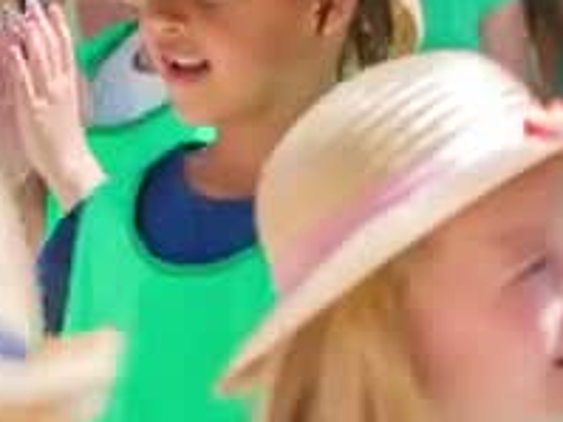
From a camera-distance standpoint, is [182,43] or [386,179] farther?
[182,43]

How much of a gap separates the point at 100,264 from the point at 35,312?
9.07 feet

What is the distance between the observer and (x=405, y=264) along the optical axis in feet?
15.3

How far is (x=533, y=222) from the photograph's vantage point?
15.1 feet

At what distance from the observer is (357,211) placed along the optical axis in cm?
456

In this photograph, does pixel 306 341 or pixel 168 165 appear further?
pixel 168 165

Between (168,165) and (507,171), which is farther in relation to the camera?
(168,165)

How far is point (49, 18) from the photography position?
273 inches

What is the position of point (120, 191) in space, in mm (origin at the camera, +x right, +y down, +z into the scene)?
(-177, -22, 6140)

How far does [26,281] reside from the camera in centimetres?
328

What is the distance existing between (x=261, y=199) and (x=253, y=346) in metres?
0.16

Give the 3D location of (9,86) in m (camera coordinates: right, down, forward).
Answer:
(-0.33, -0.15, 6.76)

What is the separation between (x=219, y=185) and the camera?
6.09 m

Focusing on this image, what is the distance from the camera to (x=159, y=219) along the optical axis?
606 centimetres

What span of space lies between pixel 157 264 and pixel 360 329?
1.29 metres

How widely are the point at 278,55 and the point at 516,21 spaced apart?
21.5 ft

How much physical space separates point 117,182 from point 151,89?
1703 millimetres

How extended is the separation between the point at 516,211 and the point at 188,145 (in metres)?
1.74

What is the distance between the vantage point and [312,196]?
461 centimetres

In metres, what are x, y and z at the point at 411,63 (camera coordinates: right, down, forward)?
(0.11, -0.12, 4.72)

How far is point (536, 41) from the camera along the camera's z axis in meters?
13.6
